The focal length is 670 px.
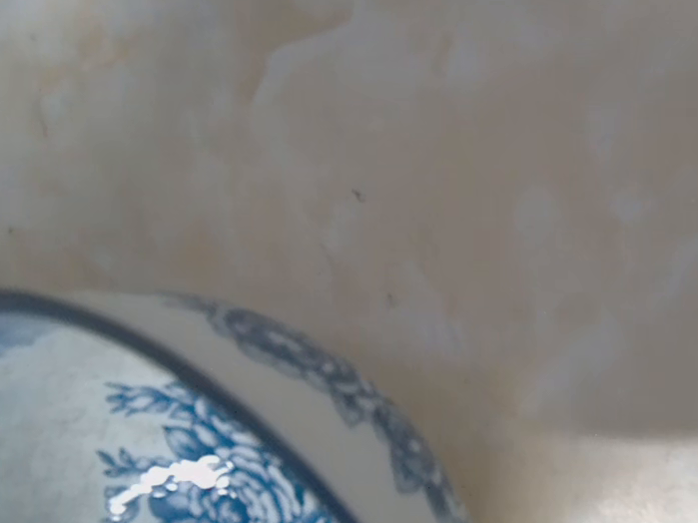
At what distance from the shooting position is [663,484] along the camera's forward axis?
0.109m

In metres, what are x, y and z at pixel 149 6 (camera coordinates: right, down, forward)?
(-0.036, -0.045, 0.138)

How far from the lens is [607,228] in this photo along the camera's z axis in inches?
4.02

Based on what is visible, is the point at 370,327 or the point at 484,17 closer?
the point at 484,17

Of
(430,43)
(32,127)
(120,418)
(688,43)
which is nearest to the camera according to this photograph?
(688,43)

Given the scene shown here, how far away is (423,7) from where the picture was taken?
0.108 m

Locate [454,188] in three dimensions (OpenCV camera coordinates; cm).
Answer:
(1.9, -1.2, 11.4)

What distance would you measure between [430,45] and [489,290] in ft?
0.131

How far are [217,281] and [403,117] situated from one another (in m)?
0.057

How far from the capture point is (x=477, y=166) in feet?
0.364

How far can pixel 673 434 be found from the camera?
106 millimetres

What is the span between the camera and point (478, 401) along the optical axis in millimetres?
124

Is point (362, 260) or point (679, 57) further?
point (362, 260)

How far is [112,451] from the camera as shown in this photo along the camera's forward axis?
0.435 feet

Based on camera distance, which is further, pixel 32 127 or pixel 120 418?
pixel 32 127

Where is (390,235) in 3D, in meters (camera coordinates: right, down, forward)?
(0.009, -0.004, 0.124)

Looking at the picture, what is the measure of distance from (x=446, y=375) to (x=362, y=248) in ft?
0.091

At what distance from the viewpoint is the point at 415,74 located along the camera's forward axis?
11.2 centimetres

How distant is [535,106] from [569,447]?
57mm

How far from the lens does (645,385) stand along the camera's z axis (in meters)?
0.106

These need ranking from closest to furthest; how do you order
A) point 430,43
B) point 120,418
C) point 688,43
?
1. point 688,43
2. point 430,43
3. point 120,418

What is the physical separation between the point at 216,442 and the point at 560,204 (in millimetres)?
76
